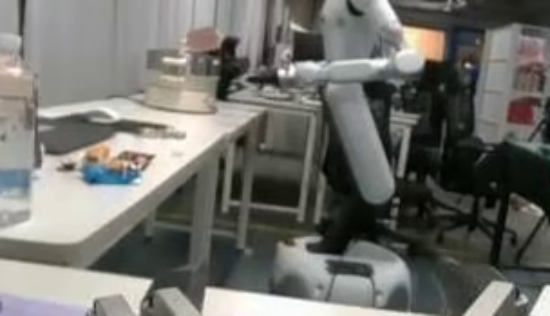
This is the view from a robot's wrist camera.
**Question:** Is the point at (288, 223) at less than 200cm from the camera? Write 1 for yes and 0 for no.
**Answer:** 0

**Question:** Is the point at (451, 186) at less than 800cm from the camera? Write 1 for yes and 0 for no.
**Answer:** 1

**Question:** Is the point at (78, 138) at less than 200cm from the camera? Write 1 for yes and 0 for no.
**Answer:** 1

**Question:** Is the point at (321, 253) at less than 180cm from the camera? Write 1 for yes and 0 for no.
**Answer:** 0

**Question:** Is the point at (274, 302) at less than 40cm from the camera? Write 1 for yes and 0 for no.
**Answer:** 0

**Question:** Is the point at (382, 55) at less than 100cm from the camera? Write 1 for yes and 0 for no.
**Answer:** 0

